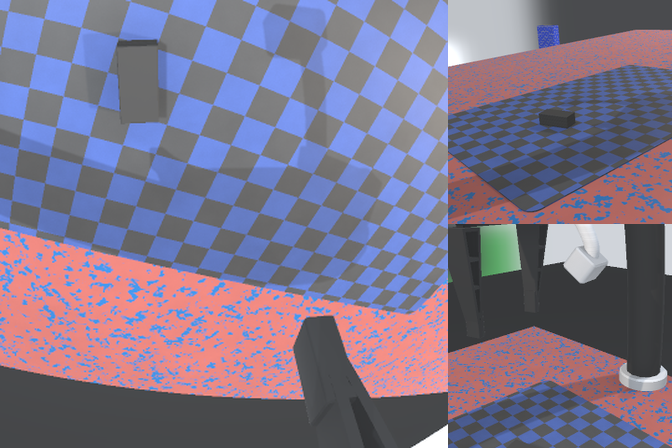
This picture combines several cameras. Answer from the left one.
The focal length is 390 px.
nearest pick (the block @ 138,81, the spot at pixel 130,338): The block @ 138,81.
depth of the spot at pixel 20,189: 290 mm.
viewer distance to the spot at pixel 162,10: 225 mm.
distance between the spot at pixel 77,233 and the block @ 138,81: 156 mm.
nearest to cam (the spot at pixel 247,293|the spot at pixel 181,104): The spot at pixel 181,104.
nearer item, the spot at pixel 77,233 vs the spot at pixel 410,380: The spot at pixel 77,233.
